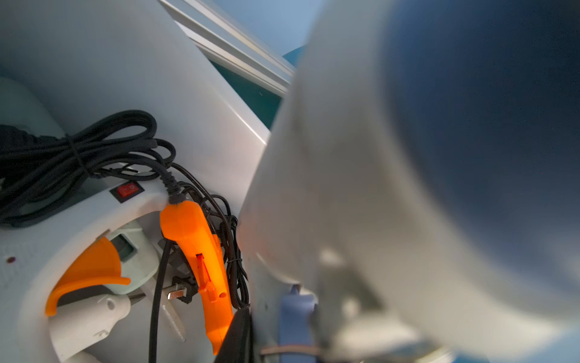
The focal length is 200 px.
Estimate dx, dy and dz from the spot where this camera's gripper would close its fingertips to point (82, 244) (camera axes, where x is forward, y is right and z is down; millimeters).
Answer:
(18, -114, -25)

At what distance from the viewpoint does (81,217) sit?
120 millimetres

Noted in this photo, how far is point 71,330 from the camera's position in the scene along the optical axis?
11.6cm

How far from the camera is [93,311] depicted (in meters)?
0.129

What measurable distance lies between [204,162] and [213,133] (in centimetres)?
3.7

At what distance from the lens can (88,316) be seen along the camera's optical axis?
0.125m

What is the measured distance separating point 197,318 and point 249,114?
0.205m

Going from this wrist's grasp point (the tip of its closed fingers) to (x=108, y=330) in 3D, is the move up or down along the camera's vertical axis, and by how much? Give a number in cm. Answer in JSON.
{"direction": "down", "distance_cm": 3.6}

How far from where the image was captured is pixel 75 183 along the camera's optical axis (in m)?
0.124

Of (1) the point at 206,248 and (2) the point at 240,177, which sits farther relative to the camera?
(2) the point at 240,177

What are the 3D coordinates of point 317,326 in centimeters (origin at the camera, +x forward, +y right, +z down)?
(6.9, 1.1, 4.1)

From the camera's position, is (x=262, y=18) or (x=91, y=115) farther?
(x=262, y=18)

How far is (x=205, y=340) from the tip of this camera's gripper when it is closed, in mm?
185

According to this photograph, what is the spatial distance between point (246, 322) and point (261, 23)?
0.291m

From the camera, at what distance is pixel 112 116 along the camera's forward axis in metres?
0.134

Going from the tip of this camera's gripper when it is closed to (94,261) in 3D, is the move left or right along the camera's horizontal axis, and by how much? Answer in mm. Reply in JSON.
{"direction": "left", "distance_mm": 110}

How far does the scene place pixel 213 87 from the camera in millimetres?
120

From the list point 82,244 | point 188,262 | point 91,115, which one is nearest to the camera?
point 82,244

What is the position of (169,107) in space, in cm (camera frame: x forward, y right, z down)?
(12.9, -7.5, -5.3)

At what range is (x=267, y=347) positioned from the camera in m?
0.068

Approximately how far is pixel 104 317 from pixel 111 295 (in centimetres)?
1.4

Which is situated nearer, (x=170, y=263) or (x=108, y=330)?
(x=108, y=330)

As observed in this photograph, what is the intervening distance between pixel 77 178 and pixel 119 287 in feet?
0.240

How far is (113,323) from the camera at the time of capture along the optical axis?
0.142 metres

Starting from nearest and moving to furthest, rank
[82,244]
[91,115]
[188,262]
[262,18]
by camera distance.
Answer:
[82,244], [91,115], [188,262], [262,18]

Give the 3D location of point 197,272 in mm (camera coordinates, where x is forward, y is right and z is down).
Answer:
(174, -76, 62)

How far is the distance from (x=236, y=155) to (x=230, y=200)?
7.5cm
